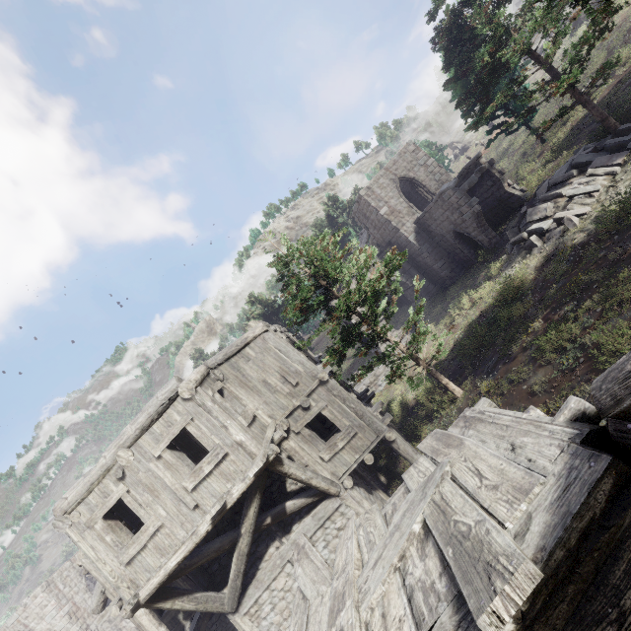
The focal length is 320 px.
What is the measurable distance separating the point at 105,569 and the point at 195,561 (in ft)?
6.93

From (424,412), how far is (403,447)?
5788 millimetres

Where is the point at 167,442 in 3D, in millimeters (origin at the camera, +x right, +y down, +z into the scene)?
(-3766, 3216, 8008)

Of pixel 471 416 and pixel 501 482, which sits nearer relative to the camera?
pixel 501 482

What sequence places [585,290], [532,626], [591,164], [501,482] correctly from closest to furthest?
[532,626] → [501,482] → [585,290] → [591,164]

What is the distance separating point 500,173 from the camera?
19109 millimetres

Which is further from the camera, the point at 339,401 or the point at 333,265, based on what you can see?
the point at 333,265

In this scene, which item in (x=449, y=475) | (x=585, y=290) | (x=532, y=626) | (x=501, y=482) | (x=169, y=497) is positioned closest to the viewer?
(x=532, y=626)

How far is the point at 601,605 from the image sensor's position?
2.03 meters

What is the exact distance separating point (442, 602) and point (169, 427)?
7.53 metres

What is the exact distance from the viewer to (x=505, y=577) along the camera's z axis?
6.18 feet

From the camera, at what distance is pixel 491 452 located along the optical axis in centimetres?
335

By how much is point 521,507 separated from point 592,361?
7909 mm

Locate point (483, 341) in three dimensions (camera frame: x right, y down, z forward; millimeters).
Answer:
(7476, 1162, 14031)

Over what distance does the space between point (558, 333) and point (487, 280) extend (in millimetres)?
9774

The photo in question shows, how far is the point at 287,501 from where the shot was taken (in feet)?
30.9

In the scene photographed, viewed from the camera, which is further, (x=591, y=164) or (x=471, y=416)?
(x=591, y=164)

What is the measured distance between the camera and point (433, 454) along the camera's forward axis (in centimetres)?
462

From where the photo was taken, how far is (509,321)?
13.0 meters

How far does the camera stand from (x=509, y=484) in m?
2.69

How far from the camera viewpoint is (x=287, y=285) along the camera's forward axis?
13141 millimetres

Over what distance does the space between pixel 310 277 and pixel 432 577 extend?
41.6ft

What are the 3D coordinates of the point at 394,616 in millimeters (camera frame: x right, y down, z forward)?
(676, 2566, 2688)
